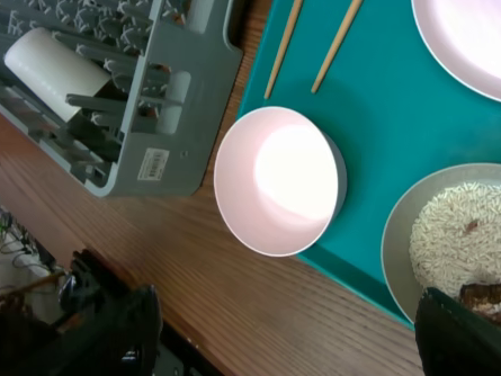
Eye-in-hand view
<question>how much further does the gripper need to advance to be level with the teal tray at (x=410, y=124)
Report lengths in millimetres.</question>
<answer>200 mm.</answer>
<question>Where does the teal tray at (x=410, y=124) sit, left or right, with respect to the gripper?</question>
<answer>Right.</answer>
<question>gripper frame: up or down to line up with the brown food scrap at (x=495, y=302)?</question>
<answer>Down.</answer>
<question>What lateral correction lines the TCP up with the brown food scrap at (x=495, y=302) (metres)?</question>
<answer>0.131 m right.</answer>
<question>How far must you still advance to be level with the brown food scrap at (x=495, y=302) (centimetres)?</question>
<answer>10.2 cm.</answer>
